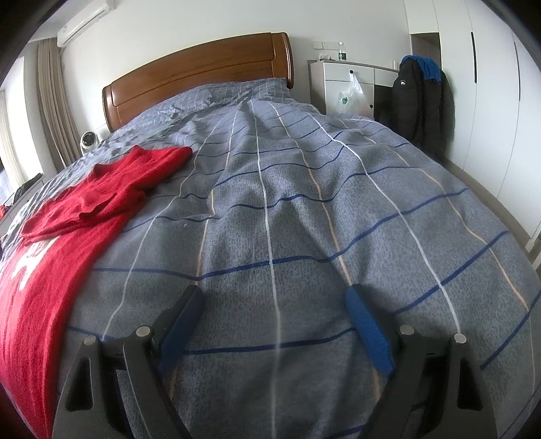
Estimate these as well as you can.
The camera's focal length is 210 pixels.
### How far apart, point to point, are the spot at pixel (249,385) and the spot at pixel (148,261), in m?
About 0.09 meters.

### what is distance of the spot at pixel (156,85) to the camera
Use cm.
Roughly 124 centimeters from the viewpoint.

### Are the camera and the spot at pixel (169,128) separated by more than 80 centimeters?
nope

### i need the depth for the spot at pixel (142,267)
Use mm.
I'd estimate 108 millimeters.

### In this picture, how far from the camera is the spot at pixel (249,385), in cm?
Roughly 7 centimeters from the viewpoint.

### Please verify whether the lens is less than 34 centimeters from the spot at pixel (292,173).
yep

